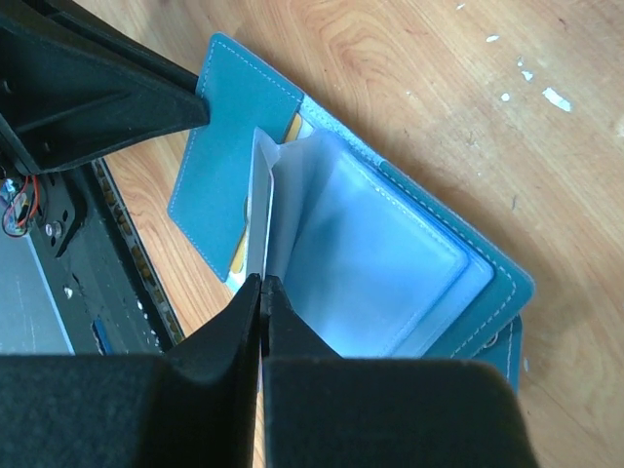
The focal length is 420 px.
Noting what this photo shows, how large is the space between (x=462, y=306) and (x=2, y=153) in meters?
0.191

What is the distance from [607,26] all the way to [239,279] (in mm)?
159

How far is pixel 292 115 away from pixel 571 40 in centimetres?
9.0

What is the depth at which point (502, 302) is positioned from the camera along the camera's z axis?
0.408ft

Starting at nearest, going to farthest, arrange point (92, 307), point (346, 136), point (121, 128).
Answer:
point (346, 136)
point (121, 128)
point (92, 307)

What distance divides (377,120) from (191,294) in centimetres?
14.3

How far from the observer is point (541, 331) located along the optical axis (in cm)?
13.1

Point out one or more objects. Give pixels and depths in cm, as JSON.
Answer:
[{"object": "light blue sleeves", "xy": [370, 253], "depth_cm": 14.7}]

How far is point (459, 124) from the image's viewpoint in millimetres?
137

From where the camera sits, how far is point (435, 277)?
133 millimetres

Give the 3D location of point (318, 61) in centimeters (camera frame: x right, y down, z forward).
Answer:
(0.2, -6.8, 16.6)

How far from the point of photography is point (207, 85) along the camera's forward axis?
187 millimetres

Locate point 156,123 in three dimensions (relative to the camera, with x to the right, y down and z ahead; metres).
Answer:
(-0.073, -0.052, 0.190)

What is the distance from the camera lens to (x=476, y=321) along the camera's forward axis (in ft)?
0.425

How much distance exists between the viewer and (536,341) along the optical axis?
0.132 metres

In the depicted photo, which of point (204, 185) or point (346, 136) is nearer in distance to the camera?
point (346, 136)

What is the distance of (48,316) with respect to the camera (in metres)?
0.362

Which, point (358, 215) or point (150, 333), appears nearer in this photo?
point (358, 215)
